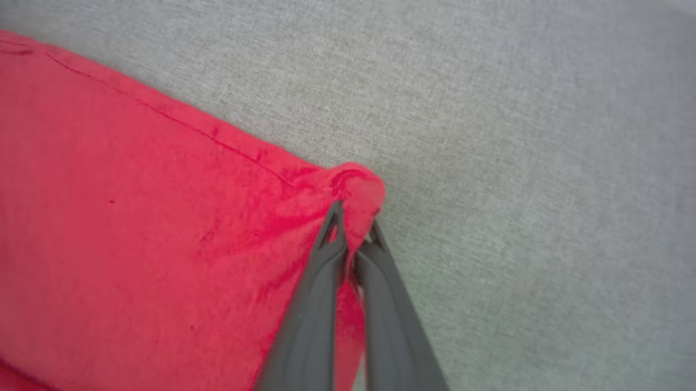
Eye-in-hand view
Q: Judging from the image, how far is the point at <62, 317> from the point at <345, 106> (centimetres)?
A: roughly 16.8 centimetres
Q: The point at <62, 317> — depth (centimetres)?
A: roughly 11.5 centimetres
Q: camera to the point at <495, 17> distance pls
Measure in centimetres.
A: roughly 14.7 centimetres
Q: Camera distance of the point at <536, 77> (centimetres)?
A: roughly 14.1 centimetres
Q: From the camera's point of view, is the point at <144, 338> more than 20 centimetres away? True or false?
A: false
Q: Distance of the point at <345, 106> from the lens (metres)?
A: roughly 0.133 metres
